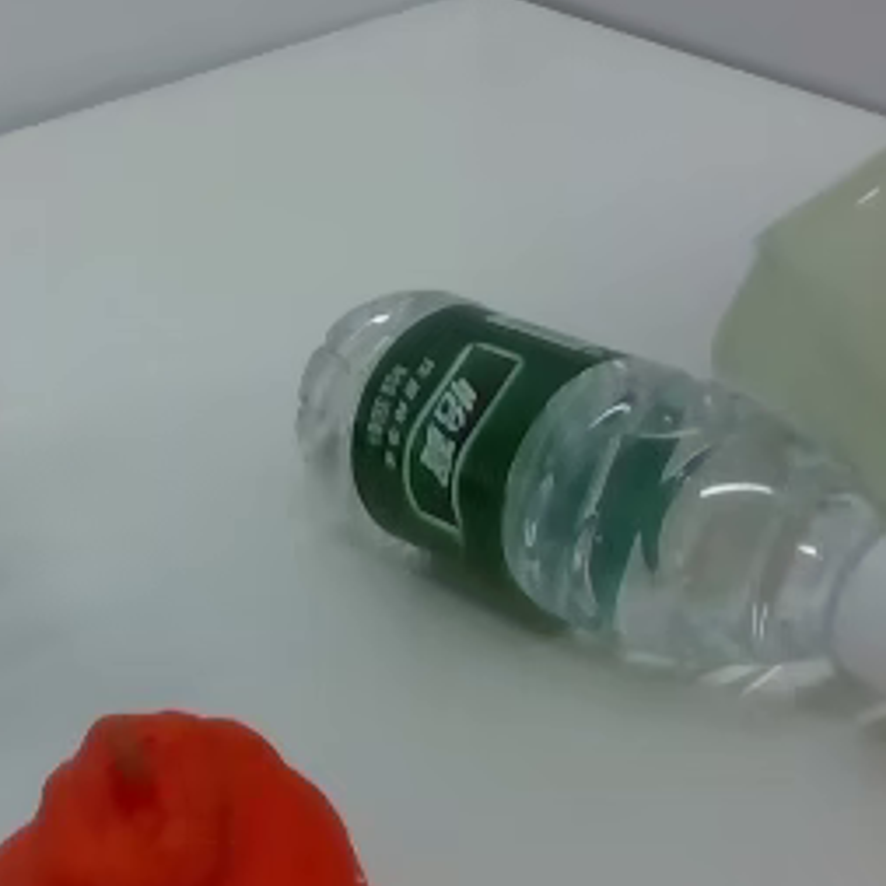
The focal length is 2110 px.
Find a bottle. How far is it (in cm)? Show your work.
Location: (621, 495)
Opposite edges: (593, 634), (709, 383)
Span in pixels = √((709 − 593)² + (634 − 383)²) = 277 px
Real span ≈ 5.9 cm
Distance from the camera = focal length × real span / span in pixels = 2110 × 5.9 / 277 = 44.9 cm
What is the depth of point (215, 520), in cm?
56.3
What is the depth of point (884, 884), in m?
0.394
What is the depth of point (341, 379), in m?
0.513
